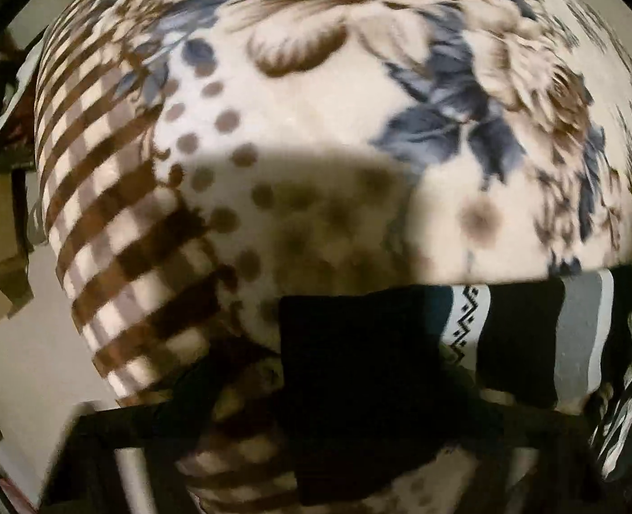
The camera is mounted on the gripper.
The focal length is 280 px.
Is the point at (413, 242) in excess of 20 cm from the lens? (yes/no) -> No
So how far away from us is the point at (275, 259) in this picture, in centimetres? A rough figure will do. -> Roughly 10 cm
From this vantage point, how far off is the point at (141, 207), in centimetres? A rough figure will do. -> Roughly 9 cm
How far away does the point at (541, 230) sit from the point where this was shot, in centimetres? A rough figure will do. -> Roughly 11 cm
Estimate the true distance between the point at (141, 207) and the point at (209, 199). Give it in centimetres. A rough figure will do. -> Roughly 3 cm
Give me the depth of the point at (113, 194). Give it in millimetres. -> Roughly 90 mm
